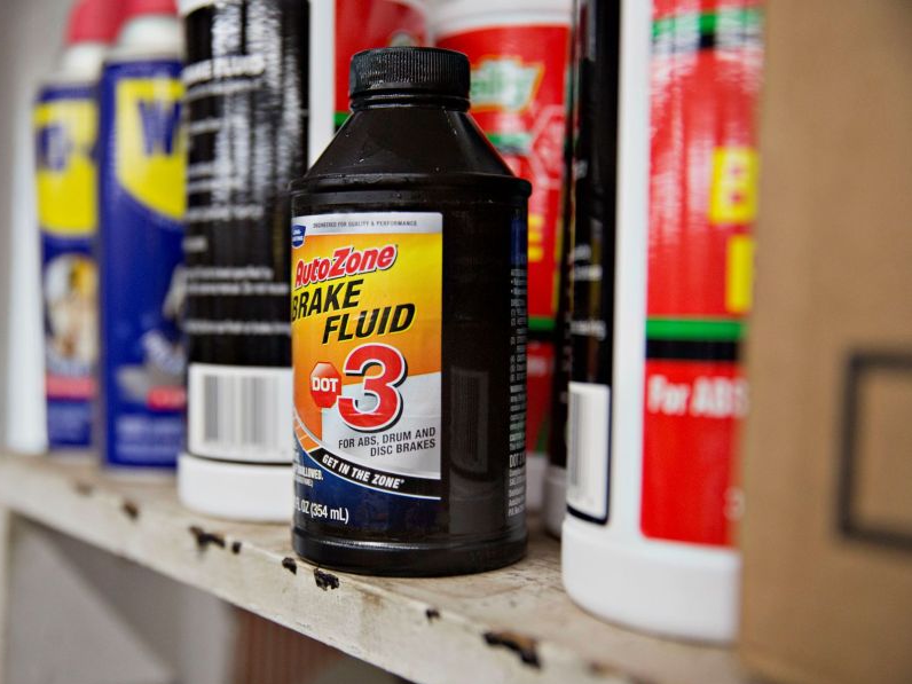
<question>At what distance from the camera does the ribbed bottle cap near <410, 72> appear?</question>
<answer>~17.5 inches</answer>
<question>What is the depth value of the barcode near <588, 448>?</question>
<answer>~16.5 inches</answer>
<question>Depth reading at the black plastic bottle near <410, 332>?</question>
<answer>~17.1 inches</answer>
